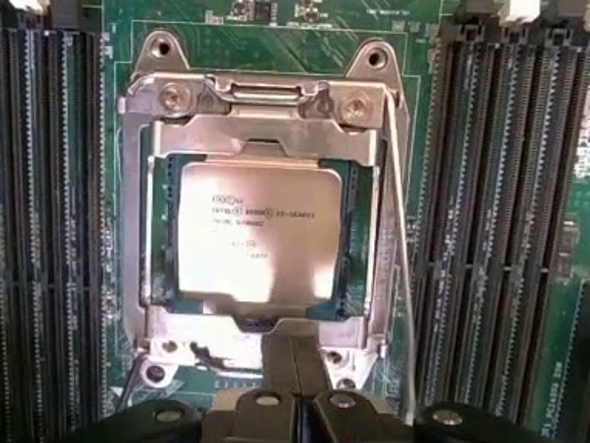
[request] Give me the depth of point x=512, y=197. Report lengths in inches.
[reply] 6.5 inches.
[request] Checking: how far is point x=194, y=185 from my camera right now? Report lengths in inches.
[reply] 6.2 inches.
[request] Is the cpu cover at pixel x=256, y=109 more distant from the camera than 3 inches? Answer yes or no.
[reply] Yes.
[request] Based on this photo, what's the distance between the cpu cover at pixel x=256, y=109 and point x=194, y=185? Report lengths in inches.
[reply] 1.0 inches.
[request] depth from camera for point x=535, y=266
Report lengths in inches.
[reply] 6.7 inches.
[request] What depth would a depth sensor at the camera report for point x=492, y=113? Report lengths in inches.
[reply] 6.2 inches.
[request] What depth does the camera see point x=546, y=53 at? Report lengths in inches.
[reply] 6.0 inches.
